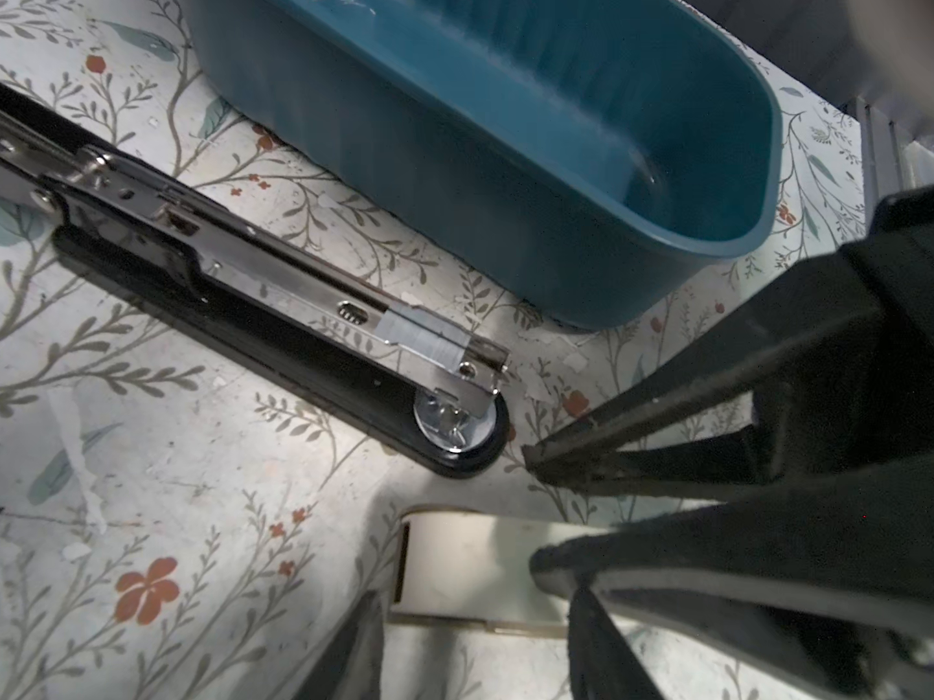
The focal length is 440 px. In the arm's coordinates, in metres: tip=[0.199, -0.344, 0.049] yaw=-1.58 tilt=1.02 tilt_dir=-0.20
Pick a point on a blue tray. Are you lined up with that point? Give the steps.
Blue tray: pixel (546, 116)
Where the gripper would land, going straight down: (463, 619)
Offset right in the image ≈ 0.054 m
Offset up in the image ≈ 0.236 m
Image right, in the arm's axes = (cos(yaw), sin(yaw)) = (cos(-1.58), sin(-1.58)) = (-0.009, -1.000)
Image up, in the arm's axes = (-sin(yaw), cos(yaw)) = (1.000, -0.009)
Move = offset right × image right + offset up × image up = 0.054 × (-0.009, -1.000) + 0.236 × (1.000, -0.009) = (0.236, -0.056) m
New position = tip + move = (0.199, -0.344) + (0.236, -0.056) = (0.435, -0.400) m
Distance to move = √(0.236² + (-0.056)²) = 0.243 m
Lined up (within 0.02 m)? 0.243 ≥ 0.02, so no
